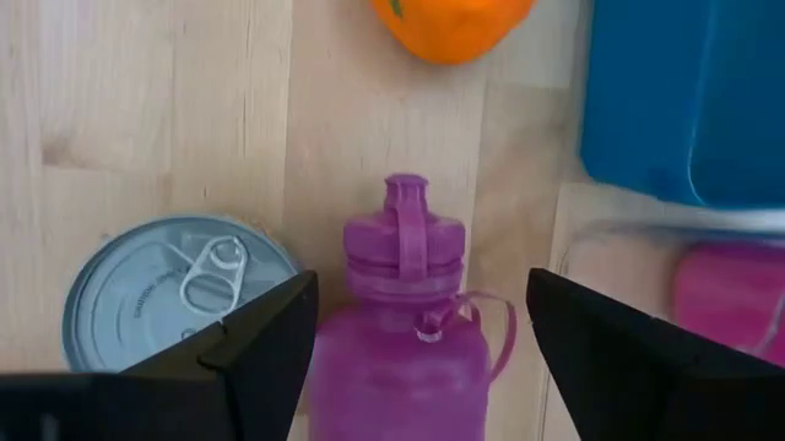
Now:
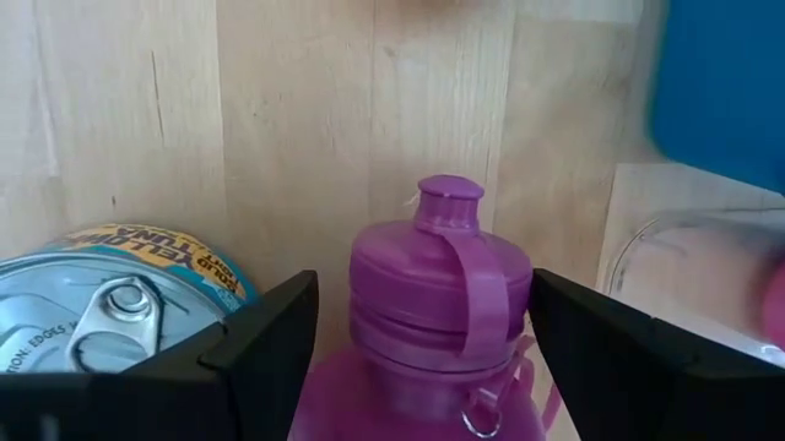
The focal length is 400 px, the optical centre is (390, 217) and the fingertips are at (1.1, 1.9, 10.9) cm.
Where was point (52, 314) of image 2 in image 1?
[174, 259]
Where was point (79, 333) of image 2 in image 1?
[190, 275]
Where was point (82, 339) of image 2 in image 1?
[192, 280]
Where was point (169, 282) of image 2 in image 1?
[257, 241]
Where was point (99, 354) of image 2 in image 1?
[202, 292]
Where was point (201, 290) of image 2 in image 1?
[277, 248]
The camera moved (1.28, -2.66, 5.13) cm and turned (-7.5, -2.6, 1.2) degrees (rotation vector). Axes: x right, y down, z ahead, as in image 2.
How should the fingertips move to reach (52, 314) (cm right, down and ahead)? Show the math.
In image 1: (174, 259)
Lens distortion: small
Without the rotation = (174, 259) rotated by (7.5, 2.6, -1.2) degrees = (198, 210)
Shift in x = 198 - 52 = 146 px
Pixels from centre = 198 - 390 = -192 px
Depth = (focal length * move right - pixels from centre * move ahead) / shift = (400 * 1.28 - (-192) * 5.13) / 146 = (512 - (-984.96)) / 146 = 1496.96 / 146 = 10.3 cm
Right of the camera = (x - centre x) * depth / focal length = (52 - 390) * 10.3 / 400 = -8.7 cm
Down from the camera = (y - centre y) * depth / focal length = (314 - 217) * 10.3 / 400 = 2.5 cm
Offset = (right, down, depth) - fingertips = (-8.7, 2.5, 10.3) - (1.1, 1.9, 10.9) = (-9.8, 0.6, -0.6) cm
Between the fingers? no
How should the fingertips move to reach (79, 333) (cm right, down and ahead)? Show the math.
In image 1: (190, 275)
Lens distortion: small
Without the rotation = (190, 275) rotated by (7.5, 2.6, -1.2) degrees = (215, 225)
Shift in x = 215 - 79 = 136 px
Pixels from centre = 215 - 390 = -175 px
Depth = (focal length * move right - pixels from centre * move ahead) / shift = (400 * 1.28 - (-175) * 5.13) / 136 = (512 - (-897.75)) / 136 = 1409.75 / 136 = 10.4 cm
Right of the camera = (x - centre x) * depth / focal length = (79 - 390) * 10.4 / 400 = -8.1 cm
Down from the camera = (y - centre y) * depth / focal length = (333 - 217) * 10.4 / 400 = 3.0 cm
Offset = (right, down, depth) - fingertips = (-8.1, 3.0, 10.4) - (1.1, 1.9, 10.9) = (-9.2, 1.1, -0.5) cm
Between the fingers? no
